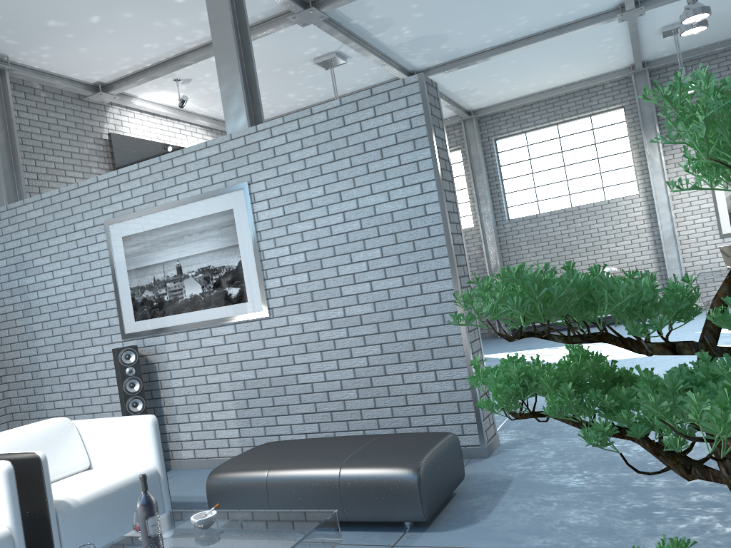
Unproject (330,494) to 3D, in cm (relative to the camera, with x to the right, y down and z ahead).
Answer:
(-17, 109, 312)

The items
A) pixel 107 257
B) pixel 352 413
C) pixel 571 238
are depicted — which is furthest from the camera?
pixel 571 238

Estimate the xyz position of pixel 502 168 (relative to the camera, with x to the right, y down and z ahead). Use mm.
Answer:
(2466, -1903, 11362)

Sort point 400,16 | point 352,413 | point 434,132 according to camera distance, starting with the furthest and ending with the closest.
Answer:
point 400,16 > point 352,413 > point 434,132

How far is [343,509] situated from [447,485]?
0.55 metres

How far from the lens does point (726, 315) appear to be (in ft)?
2.13

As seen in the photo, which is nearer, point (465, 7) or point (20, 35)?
point (20, 35)

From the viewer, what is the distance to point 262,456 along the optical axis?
11.7 feet

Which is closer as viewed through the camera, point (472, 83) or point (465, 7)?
point (465, 7)

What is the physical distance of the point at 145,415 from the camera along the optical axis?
12.2ft

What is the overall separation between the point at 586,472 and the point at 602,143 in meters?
8.37

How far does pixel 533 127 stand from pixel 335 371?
25.9 ft

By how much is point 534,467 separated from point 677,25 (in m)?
7.16

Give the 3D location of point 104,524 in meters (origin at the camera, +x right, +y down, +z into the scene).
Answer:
(-1.35, 1.30, 3.28)

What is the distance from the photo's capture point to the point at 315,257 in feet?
14.7

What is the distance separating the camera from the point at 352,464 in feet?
10.3

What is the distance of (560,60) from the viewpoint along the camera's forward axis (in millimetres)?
9115

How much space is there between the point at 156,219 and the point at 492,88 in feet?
21.7

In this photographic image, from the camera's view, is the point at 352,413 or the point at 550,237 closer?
the point at 352,413

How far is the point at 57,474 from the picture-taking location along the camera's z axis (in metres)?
3.69

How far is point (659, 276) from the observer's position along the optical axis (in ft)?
33.3

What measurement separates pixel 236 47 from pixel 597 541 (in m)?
4.01

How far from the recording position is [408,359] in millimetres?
4214
